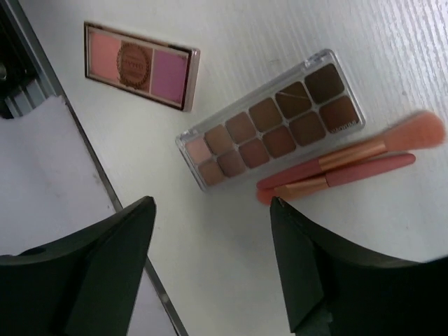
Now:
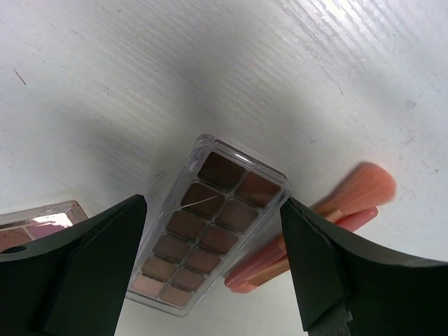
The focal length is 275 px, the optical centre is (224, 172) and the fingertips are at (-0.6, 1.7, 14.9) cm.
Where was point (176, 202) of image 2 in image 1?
[274, 90]
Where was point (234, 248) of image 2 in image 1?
[285, 157]
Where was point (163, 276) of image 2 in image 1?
[216, 148]
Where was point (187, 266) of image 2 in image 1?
[241, 151]
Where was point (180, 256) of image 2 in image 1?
[242, 139]
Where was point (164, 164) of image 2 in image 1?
[283, 54]
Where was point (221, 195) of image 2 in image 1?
[310, 102]
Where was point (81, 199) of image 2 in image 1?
[205, 51]
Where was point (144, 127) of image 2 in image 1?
[289, 16]
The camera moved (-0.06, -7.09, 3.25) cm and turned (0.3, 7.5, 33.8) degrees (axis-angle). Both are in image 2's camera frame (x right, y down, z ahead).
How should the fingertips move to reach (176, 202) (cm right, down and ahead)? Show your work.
Match in image 1: (274, 90)
Lens distortion: small
With the camera's turn undone = (274, 90) rotated by (-0.3, -7.5, -33.8) degrees = (186, 88)
Disparity in y = 88 - 202 = -114 px
Pixels from centre = 88 - 172 = -84 px
Depth = (focal length · move down - pixels from centre · move ahead) / disparity = (275 · (-7.09) - (-84) · 3.25) / (-114) = (-1949.75 - (-273)) / (-114) = -1676.75 / (-114) = 14.7 cm
Right of the camera = (x - centre x) · depth / focal length = (176 - 224) · 14.7 / 275 = -2.6 cm
Down from the camera = (y - centre y) · depth / focal length = (202 - 172) · 14.7 / 275 = 1.6 cm
From the fingertips = (right, down, depth) - fingertips = (-2.6, 1.6, 14.7) - (-0.6, 1.7, 14.9) = (-2.0, -0.1, -0.2) cm
Would closing now pinch that exact spot? yes
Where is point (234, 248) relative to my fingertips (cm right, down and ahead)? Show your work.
Match in image 1: (285, 157)
Lens distortion: small
With the camera's turn undone = (285, 157) rotated by (-0.3, -7.5, -33.8) degrees = (232, 138)
Disparity in y = 138 - 248 = -110 px
Pixels from centre = 138 - 172 = -34 px
Depth = (focal length · move down - pixels from centre · move ahead) / disparity = (275 · (-7.09) - (-34) · 3.25) / (-110) = (-1949.75 - (-110.5)) / (-110) = -1839.25 / (-110) = 16.7 cm
Right of the camera = (x - centre x) · depth / focal length = (234 - 224) · 16.7 / 275 = 0.6 cm
Down from the camera = (y - centre y) · depth / focal length = (248 - 172) · 16.7 / 275 = 4.6 cm
From the fingertips = (right, down, depth) - fingertips = (0.6, 4.6, 16.7) - (-0.6, 1.7, 14.9) = (1.2, 2.9, 1.8) cm
Would closing now pinch that exact spot? no
